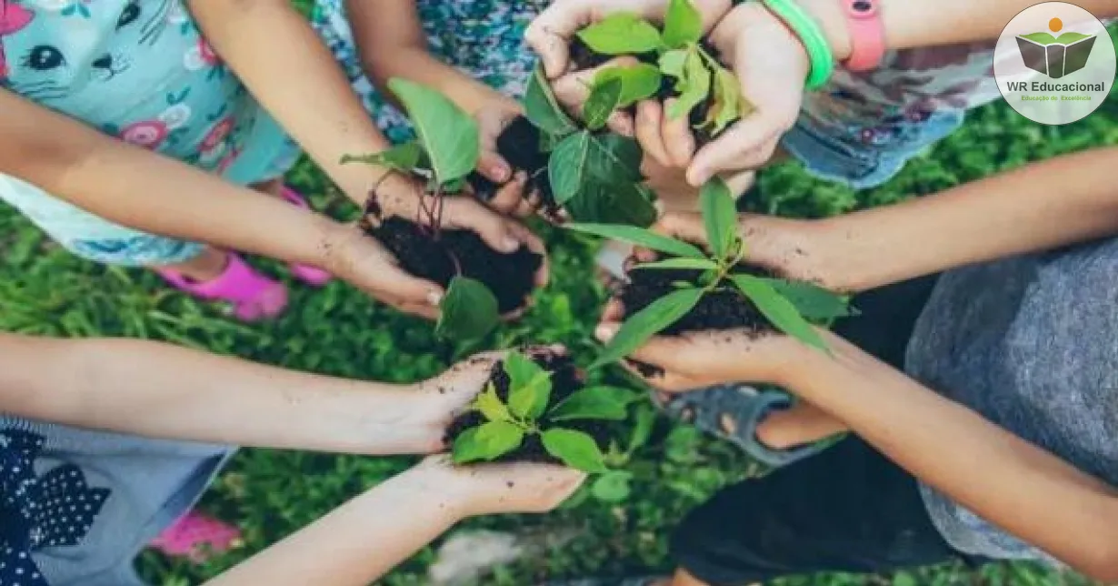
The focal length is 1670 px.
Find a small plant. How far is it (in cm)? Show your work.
Pixel: (713, 284)
Opposite edges: (568, 226), (847, 307)
Span in pixels = sqrt((847 - 568)**2 + (307 - 226)**2) = 291 px
Real span ~ 18.0 cm
Distance from the camera = focal length * real span / span in pixels = 1670 * 18.0 / 291 = 103.3 cm
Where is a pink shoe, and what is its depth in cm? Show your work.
Pixel: (236, 289)
Opposite edges: (155, 271), (286, 301)
Span in pixels = sqrt((286 - 155)**2 + (301 - 271)**2) = 134 px
Real span ~ 13.2 cm
Distance from the camera = focal length * real span / span in pixels = 1670 * 13.2 / 134 = 164.5 cm
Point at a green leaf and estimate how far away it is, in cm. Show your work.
Pixel: (640, 238)
Opposite edges: (563, 225), (705, 255)
Span in pixels = sqrt((705 - 563)**2 + (255 - 225)**2) = 145 px
Real span ~ 8.7 cm
Distance from the camera = focal length * real span / span in pixels = 1670 * 8.7 / 145 = 100.2 cm
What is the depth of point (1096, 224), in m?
1.060
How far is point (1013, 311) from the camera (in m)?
1.119
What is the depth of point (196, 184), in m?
1.167
